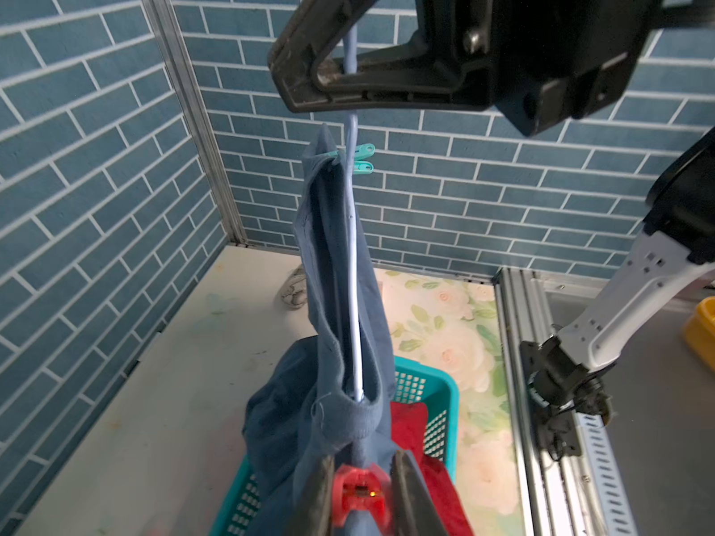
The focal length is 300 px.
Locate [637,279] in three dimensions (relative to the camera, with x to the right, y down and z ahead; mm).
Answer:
(324, 14, 342)

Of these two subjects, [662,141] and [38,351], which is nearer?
[38,351]

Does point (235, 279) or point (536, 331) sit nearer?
point (536, 331)

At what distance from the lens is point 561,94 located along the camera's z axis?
94 mm

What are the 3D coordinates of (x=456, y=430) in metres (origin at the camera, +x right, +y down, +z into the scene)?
(0.134, 0.208, 0.394)

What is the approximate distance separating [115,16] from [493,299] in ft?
2.787

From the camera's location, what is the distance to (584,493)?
1.417 ft

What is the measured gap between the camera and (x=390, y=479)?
8.5cm

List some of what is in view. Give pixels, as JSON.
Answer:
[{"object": "blue shirt", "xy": [338, 287]}, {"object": "red clothespin", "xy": [359, 495]}]

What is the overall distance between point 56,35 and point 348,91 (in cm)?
56.5

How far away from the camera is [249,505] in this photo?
1.179 ft

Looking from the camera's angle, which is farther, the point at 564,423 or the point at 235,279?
the point at 235,279

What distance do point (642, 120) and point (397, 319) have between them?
0.541 meters

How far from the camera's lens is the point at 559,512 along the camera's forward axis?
41.5 centimetres

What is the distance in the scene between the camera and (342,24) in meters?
0.100

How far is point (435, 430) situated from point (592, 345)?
249mm

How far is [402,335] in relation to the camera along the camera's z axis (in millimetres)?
626

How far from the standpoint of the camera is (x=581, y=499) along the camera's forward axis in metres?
0.427
